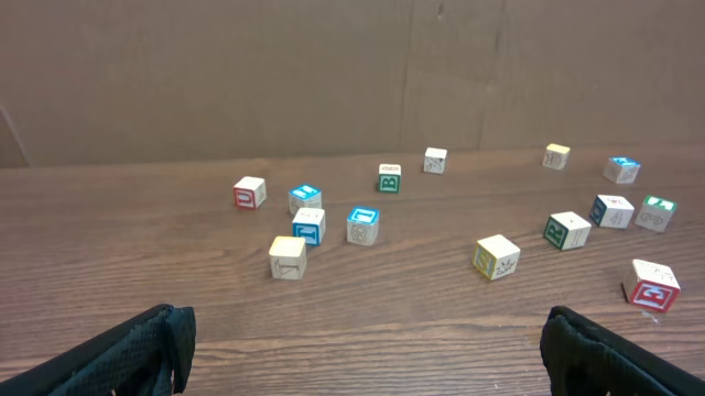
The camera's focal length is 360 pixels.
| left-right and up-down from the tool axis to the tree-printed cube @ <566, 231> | Right by 0.23 m, then down by 0.13 m. |
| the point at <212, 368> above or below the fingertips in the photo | Below. |
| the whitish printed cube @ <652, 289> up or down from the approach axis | Down. |
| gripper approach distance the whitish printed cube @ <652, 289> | 0.18 m. |
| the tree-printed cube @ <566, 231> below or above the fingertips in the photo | Above. |
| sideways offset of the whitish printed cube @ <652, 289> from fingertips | Right by 0.27 m. |
